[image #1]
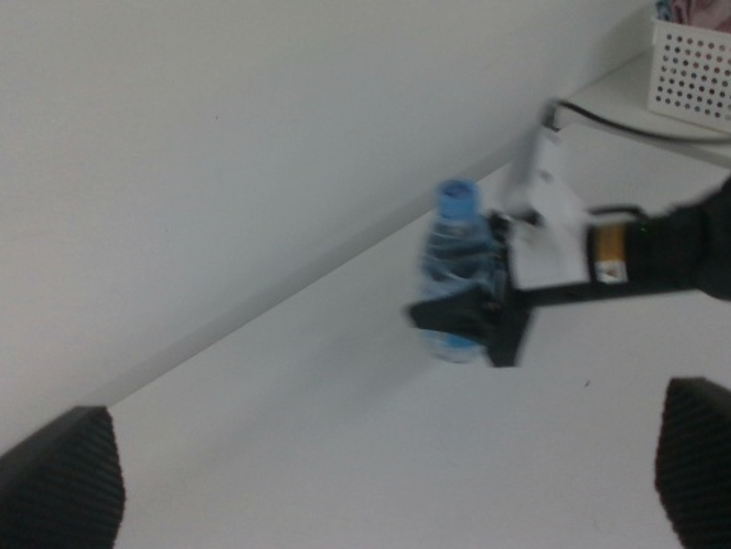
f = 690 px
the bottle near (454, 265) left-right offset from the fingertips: 6.6 cm to the right
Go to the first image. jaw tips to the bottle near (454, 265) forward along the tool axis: 36.4 cm
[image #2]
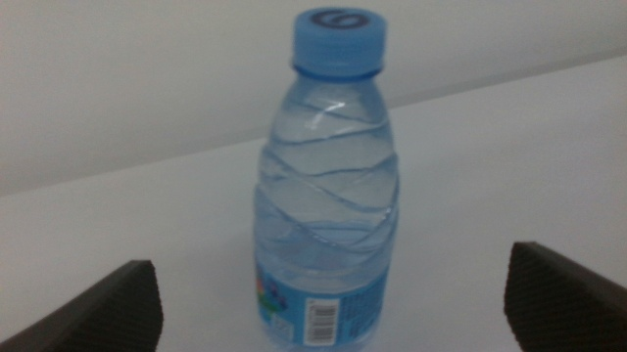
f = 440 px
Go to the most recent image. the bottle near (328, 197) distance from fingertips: 5.8 cm
